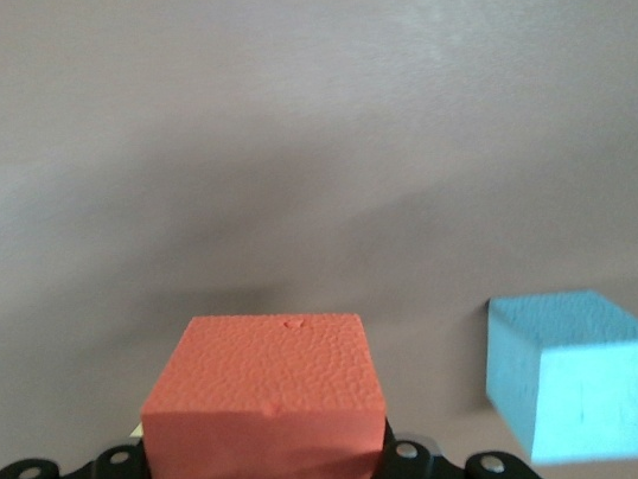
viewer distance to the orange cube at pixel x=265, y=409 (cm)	11.2
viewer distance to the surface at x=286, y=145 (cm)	23.1
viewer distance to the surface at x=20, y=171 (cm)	23.0
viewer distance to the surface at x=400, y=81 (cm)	22.5
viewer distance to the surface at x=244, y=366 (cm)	13.1
